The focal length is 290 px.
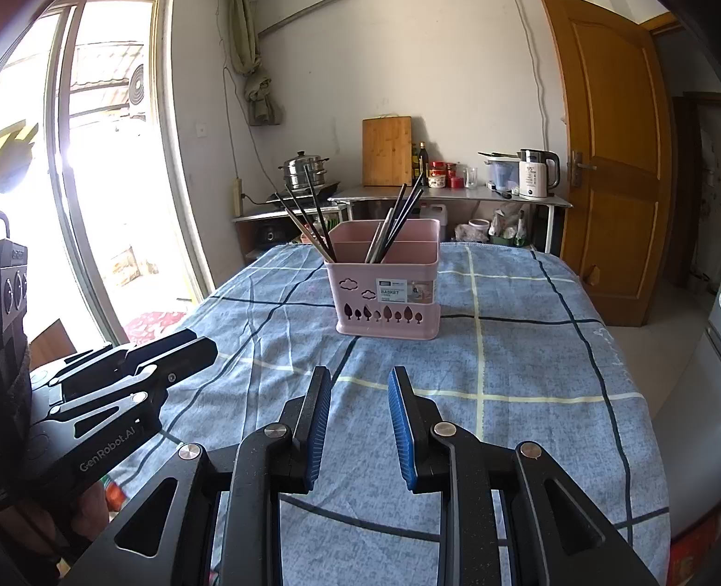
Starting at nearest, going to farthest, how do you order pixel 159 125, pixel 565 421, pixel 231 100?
pixel 565 421
pixel 159 125
pixel 231 100

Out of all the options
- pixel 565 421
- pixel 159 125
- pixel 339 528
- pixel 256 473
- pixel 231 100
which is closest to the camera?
pixel 256 473

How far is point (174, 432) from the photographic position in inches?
10.11

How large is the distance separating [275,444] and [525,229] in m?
1.732

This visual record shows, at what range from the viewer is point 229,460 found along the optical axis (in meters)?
0.068

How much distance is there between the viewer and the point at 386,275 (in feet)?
1.148

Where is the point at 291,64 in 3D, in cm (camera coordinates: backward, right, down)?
(-144.2, -46.3, -156.8)

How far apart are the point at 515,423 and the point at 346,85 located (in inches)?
75.31

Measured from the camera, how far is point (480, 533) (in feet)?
0.129

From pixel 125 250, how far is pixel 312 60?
3.537m

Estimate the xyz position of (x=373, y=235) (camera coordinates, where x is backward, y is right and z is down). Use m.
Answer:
(-0.424, 0.020, -0.087)

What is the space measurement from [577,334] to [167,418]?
0.569 m

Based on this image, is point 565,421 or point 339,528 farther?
point 565,421

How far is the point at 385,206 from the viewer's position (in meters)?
1.651

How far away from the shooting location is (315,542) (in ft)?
0.518

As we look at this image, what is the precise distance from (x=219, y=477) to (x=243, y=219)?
1709 millimetres

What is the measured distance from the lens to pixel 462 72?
1.223m

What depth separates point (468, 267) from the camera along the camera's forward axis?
22.05 inches

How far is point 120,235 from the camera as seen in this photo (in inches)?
105.09

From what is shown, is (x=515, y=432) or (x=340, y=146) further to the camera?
(x=340, y=146)

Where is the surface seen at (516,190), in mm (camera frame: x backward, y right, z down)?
(-1185, 759, -505)

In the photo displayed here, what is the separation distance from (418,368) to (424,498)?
0.163 m
